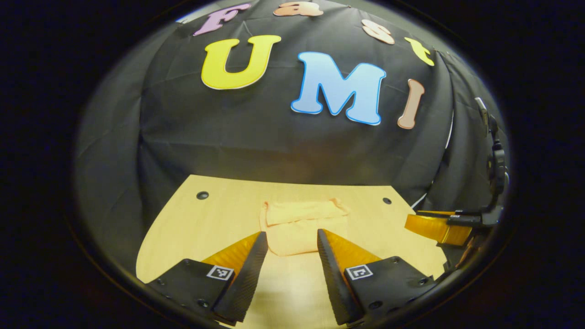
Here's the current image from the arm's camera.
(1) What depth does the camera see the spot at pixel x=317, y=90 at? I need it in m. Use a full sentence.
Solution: The spot at pixel x=317, y=90 appears at a camera distance of 0.276 m.
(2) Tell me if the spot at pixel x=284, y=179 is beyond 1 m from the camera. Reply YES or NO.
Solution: NO
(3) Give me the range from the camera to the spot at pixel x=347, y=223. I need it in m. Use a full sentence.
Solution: The estimated depth of the spot at pixel x=347, y=223 from the camera is 0.341 m.
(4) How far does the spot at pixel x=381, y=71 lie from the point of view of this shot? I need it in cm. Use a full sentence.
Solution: From the lens, the spot at pixel x=381, y=71 is about 21.4 cm away.
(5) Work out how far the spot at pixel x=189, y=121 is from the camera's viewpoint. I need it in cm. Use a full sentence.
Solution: Seen from the camera, the spot at pixel x=189, y=121 lies at a depth of 31.3 cm.
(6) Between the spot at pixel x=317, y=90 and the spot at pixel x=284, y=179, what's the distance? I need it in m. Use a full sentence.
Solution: The real-world distance between the spot at pixel x=317, y=90 and the spot at pixel x=284, y=179 is approximately 0.289 m.
